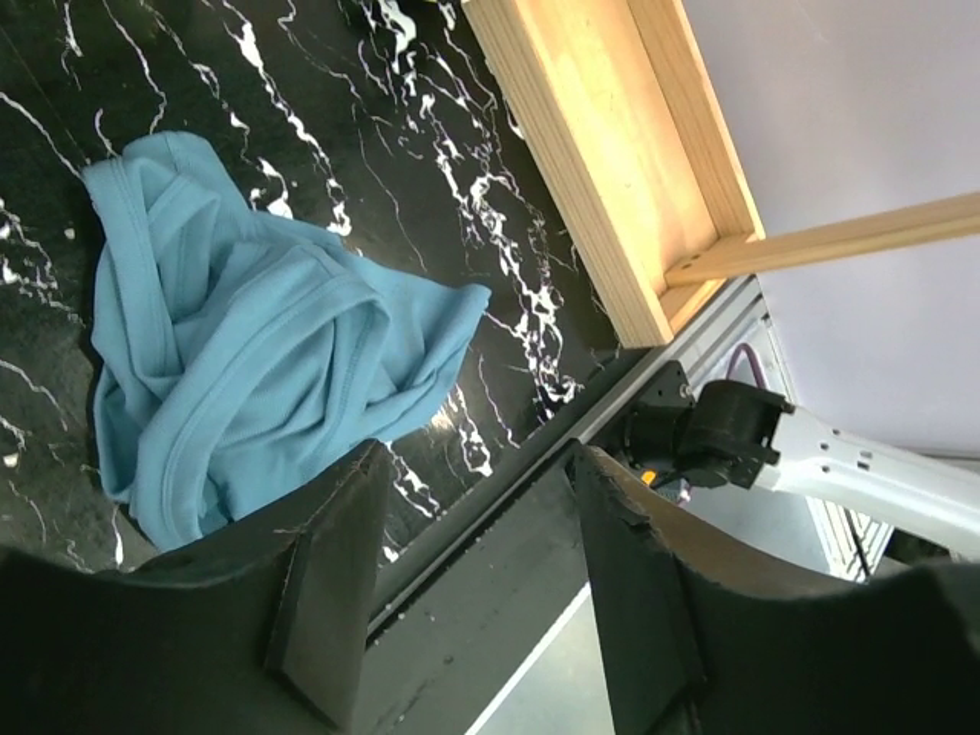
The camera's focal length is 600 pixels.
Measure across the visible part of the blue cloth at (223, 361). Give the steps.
Real span ≈ 20.9 cm
Edge pixels: (139, 523), (297, 222)
Span in the image = sqrt((297 - 139)^2 + (523 - 222)^2) = 340 px
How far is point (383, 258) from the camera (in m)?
0.448
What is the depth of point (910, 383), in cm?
72.8
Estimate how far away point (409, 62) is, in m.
0.468
